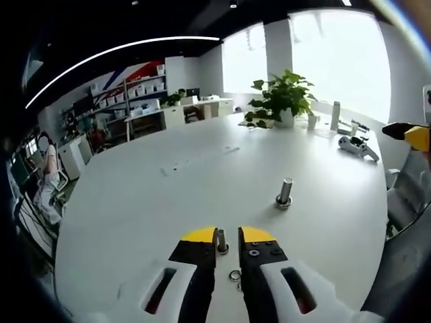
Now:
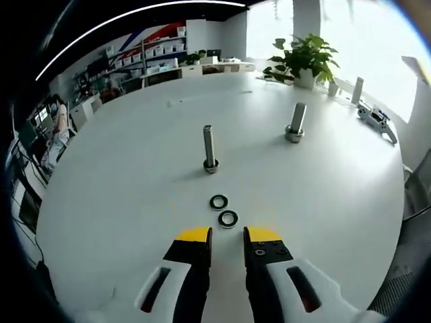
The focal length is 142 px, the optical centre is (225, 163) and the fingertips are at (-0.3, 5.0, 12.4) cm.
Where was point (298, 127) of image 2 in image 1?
[287, 198]
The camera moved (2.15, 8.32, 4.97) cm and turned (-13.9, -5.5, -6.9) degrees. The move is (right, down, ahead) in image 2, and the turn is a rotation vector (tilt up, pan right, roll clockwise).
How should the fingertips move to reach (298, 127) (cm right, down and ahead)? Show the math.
Match in image 1: (287, 198)
Lens distortion: too large to triangulate
Depth by eye ≈ 21.8 cm
Right of the camera ≈ 12.8 cm
Down from the camera ≈ -6.3 cm
Offset = (right, down, depth) − fingertips = (12.8, -6.3, 21.8) − (-0.3, 5.0, 12.4) = (13.1, -11.3, 9.4) cm
Between the fingers? no
